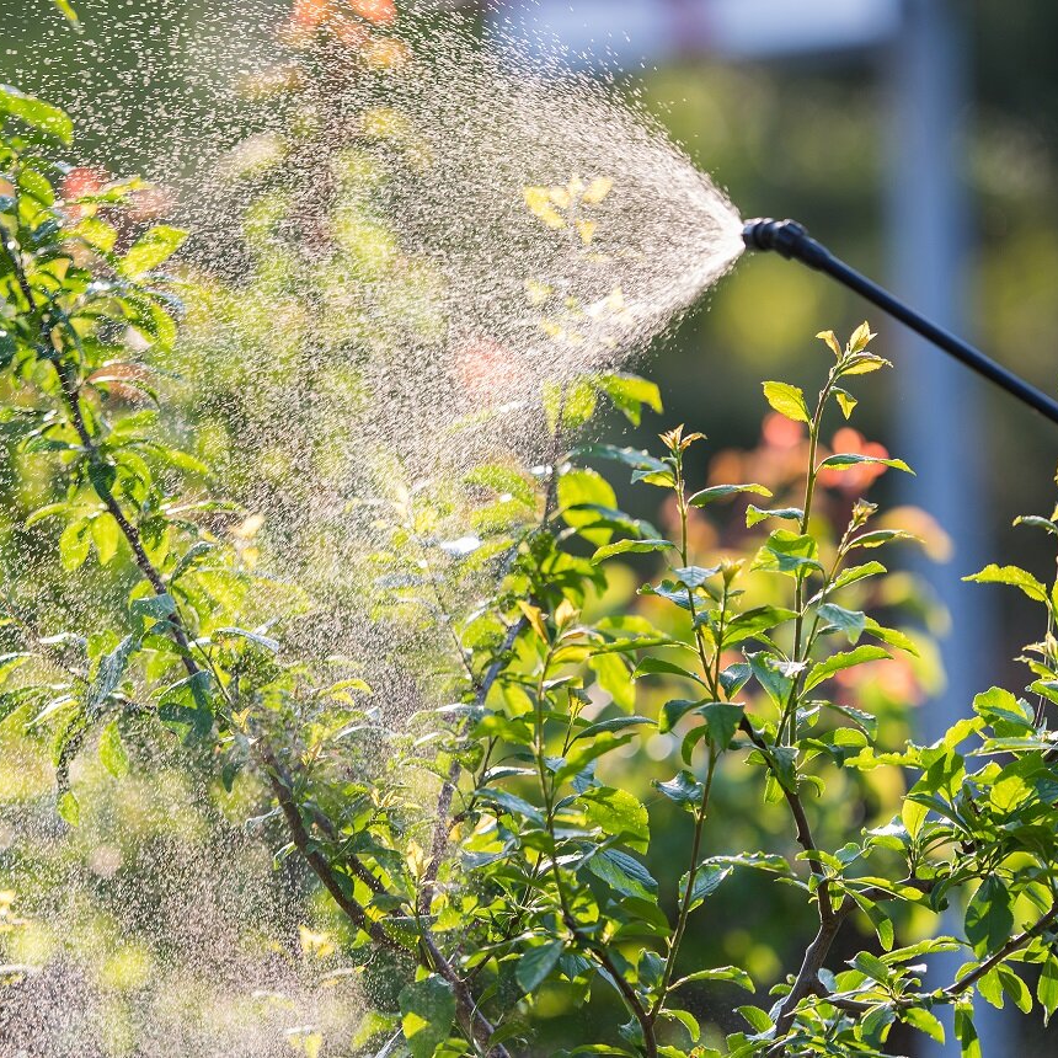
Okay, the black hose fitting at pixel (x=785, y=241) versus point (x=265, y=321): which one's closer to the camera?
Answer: black hose fitting at pixel (x=785, y=241)
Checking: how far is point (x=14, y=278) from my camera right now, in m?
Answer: 1.332
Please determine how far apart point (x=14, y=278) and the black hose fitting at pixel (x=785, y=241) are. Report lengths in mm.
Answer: 422
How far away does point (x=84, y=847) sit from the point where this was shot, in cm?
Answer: 170.5
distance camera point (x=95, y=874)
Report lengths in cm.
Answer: 169.5
